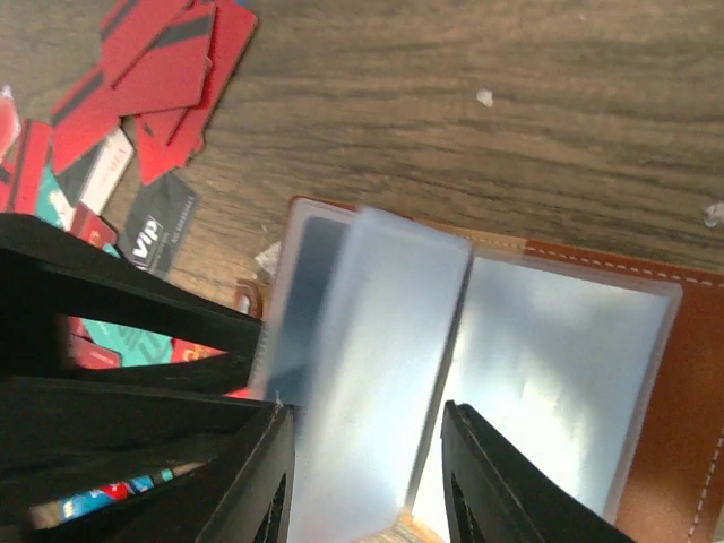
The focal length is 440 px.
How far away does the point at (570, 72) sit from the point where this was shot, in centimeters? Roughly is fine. Approximately 14 centimeters.
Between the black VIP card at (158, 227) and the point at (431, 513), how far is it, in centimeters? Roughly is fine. 20 centimeters
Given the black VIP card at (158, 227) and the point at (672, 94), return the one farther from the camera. The black VIP card at (158, 227) is further.
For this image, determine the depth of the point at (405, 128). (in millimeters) It's about 167 millimeters away.
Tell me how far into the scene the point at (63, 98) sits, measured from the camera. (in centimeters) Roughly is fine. I'd estimate 31 centimeters.
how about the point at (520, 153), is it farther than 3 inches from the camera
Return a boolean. true
